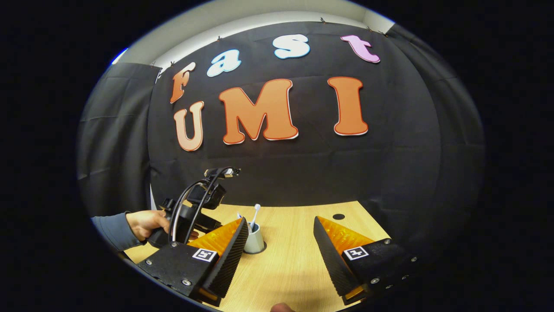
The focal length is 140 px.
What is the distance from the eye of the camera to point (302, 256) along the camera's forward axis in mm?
299

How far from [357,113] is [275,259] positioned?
2.172ft

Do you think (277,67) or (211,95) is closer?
(277,67)

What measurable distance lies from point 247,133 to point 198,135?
31.9 centimetres

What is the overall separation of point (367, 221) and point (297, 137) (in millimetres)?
483

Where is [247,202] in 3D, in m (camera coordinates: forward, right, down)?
(0.698, -0.173, 0.257)

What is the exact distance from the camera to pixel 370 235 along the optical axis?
0.312 metres

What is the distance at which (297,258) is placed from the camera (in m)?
0.294

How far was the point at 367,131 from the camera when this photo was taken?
48.7cm

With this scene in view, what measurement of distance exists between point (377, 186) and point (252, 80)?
2.726 ft

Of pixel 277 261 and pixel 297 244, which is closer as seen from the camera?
pixel 277 261

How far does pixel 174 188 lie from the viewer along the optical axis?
74.7cm

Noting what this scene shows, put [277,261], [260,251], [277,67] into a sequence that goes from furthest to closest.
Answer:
[277,67], [260,251], [277,261]

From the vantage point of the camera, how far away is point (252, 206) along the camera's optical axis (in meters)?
0.689

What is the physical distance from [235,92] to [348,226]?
81.2 cm

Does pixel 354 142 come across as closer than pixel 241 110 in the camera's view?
Yes

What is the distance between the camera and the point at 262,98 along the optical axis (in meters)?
0.549

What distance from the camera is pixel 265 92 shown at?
54.1 centimetres

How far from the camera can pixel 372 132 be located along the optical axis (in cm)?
48.3

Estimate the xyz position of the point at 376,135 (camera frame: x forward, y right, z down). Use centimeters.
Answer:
(48.2, 42.0, -12.1)

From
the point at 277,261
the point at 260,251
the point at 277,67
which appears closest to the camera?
the point at 277,261

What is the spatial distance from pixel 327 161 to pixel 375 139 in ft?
0.805

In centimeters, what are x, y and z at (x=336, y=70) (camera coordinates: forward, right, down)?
(45.2, 25.8, -45.7)
